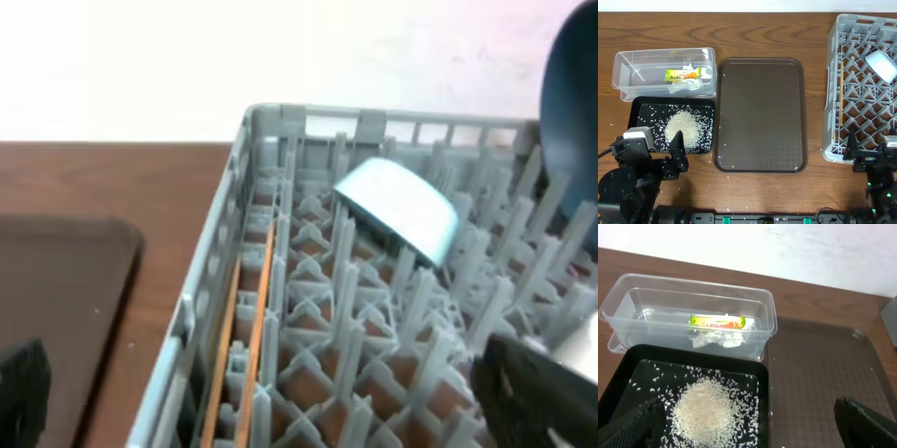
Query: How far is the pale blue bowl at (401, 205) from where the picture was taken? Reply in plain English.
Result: I'd estimate 14.0in.
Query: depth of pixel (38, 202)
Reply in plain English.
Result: I'd say 19.4in.
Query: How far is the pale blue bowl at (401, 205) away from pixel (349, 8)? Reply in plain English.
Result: Just about 12.3in.
